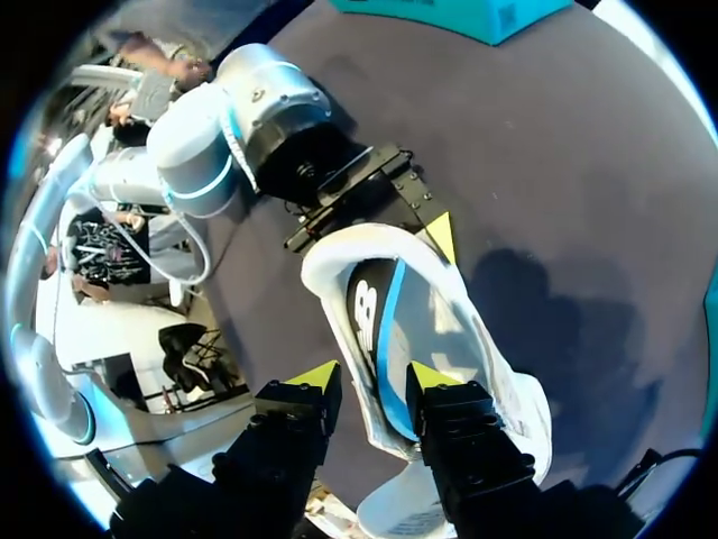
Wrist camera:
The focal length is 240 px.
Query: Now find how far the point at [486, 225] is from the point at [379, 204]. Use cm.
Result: 10.4 cm
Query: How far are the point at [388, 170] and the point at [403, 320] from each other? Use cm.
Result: 11.7 cm
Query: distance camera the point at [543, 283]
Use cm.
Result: 16.4 cm
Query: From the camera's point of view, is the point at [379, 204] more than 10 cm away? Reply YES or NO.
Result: YES
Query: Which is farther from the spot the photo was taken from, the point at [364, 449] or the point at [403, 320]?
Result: The point at [364, 449]
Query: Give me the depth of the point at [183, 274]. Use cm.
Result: 118.2 cm
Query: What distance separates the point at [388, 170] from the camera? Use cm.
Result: 16.9 cm
